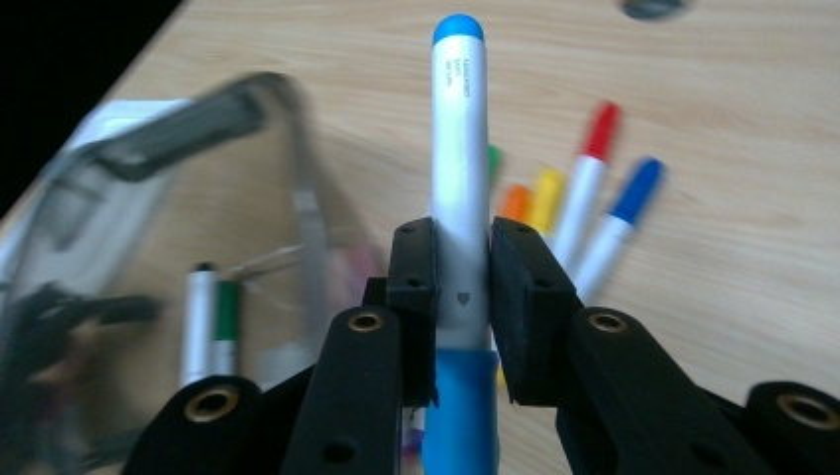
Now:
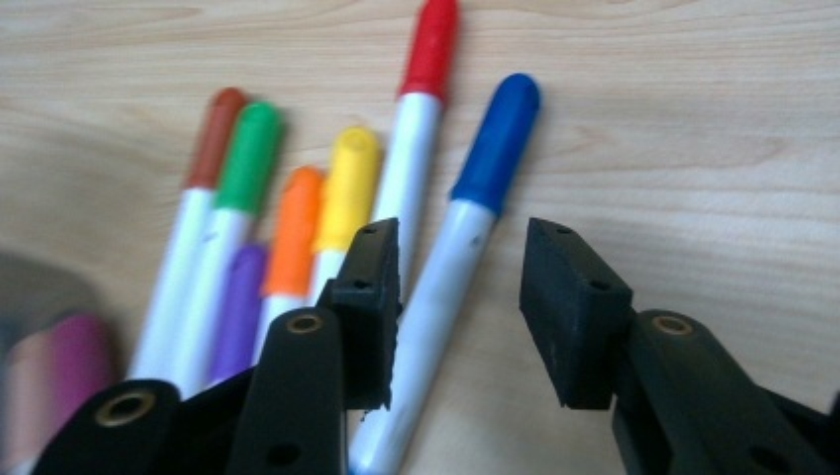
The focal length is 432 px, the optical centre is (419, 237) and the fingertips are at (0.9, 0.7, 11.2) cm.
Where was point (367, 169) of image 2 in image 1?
[557, 192]
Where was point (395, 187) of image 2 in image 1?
[572, 205]
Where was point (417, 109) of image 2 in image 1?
[589, 166]
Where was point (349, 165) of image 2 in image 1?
[549, 188]
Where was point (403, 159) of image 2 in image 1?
[578, 191]
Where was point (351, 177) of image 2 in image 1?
[549, 195]
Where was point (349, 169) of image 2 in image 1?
[549, 190]
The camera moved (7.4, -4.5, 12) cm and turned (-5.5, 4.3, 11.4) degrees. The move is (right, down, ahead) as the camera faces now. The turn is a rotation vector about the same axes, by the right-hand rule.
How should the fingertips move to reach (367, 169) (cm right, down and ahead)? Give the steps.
Same point in image 1: (557, 192)
Lens distortion: small
With the camera's turn undone = (557, 192) rotated by (5.5, -4.3, -11.4) degrees = (509, 128)
Shift in x = 509 - 367 = 142 px
Pixels from centre = 509 - 419 = 90 px
Depth = (focal length · move right - pixels from centre · move ahead) / shift = (432 · 7.4 - 90 · 12) / 142 = (3196.8 - 1080) / 142 = 2116.8 / 142 = 14.9 cm
Right of the camera = (x - centre x) · depth / focal length = (367 - 419) · 14.9 / 432 = -1.8 cm
Down from the camera = (y - centre y) · depth / focal length = (169 - 237) · 14.9 / 432 = -2.3 cm
Offset = (right, down, depth) - fingertips = (-1.8, -2.3, 14.9) - (0.9, 0.7, 11.2) = (-2.7, -3.0, 3.7) cm
Between the fingers? no
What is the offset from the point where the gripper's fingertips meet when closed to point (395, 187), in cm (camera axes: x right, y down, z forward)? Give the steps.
Same point in image 1: (572, 205)
Lens distortion: small
With the camera's turn undone = (572, 205) rotated by (5.5, -4.3, -11.4) degrees = (525, 138)
Shift in x = 525 - 395 = 130 px
Pixels from centre = 525 - 419 = 106 px
Depth = (focal length · move right - pixels from centre · move ahead) / shift = (432 · 7.4 - 106 · 12) / 130 = (3196.8 - 1272) / 130 = 1924.8 / 130 = 14.8 cm
Right of the camera = (x - centre x) · depth / focal length = (395 - 419) · 14.8 / 432 = -0.8 cm
Down from the camera = (y - centre y) · depth / focal length = (187 - 237) · 14.8 / 432 = -1.7 cm
Offset = (right, down, depth) - fingertips = (-0.8, -1.7, 14.8) - (0.9, 0.7, 11.2) = (-1.7, -2.4, 3.6) cm
Between the fingers? no
